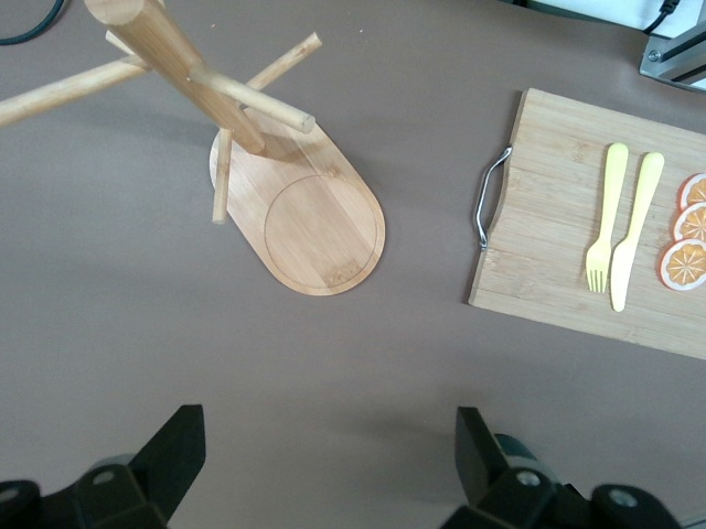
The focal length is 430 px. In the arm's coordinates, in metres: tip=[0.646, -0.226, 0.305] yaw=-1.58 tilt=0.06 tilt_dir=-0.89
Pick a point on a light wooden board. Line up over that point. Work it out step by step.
Light wooden board: at (531, 276)
Spot straight below the gripper: (334, 311)
Offset right in the image ≈ 0.214 m
Offset up in the image ≈ 0.038 m
Image right, in the arm's axes = (cos(yaw), sin(yaw)) = (cos(-1.58), sin(-1.58)) = (-0.009, -1.000)
Image up, in the arm's axes = (-sin(yaw), cos(yaw)) = (1.000, -0.009)
Move = offset right × image right + offset up × image up = 0.214 × (-0.009, -1.000) + 0.038 × (1.000, -0.009) = (0.036, -0.214) m
New position = tip + move = (0.646, -0.226) + (0.036, -0.214) = (0.682, -0.440) m
Distance to move = √(0.036² + (-0.214)²) = 0.217 m
Already lined up (within 0.02 m)? 0.217 ≥ 0.02, so no
